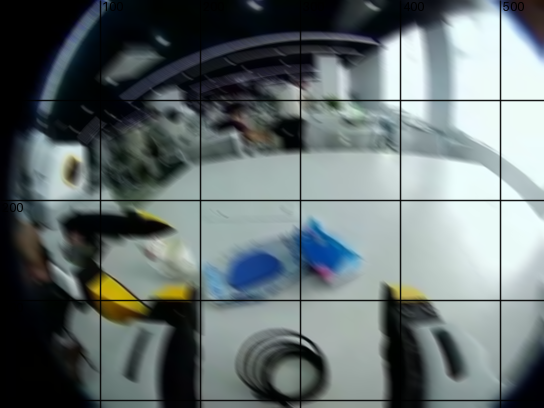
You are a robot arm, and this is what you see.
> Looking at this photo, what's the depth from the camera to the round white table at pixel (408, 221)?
approx. 44.4 cm
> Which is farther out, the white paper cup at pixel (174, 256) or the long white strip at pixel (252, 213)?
the long white strip
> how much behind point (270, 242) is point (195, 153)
approx. 66.1 cm
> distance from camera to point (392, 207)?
approx. 51.0 cm
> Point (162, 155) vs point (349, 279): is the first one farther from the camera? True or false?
true
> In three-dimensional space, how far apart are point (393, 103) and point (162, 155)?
approx. 472.9 cm
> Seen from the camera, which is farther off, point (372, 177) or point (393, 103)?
point (393, 103)
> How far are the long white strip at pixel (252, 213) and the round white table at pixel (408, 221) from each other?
approx. 47.6 cm
